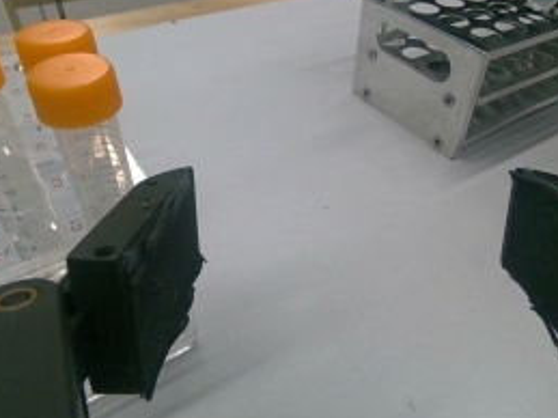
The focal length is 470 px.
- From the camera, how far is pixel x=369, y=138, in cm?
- I'd estimate 30.9 cm.
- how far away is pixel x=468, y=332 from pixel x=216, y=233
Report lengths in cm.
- The distance is about 12.9 cm.
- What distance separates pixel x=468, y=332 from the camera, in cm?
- Estimated at 20.2 cm.
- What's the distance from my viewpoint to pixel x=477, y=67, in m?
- It's roughly 0.248 m from the lens.
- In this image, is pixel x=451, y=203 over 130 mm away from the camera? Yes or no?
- yes
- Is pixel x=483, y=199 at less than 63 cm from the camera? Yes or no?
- yes
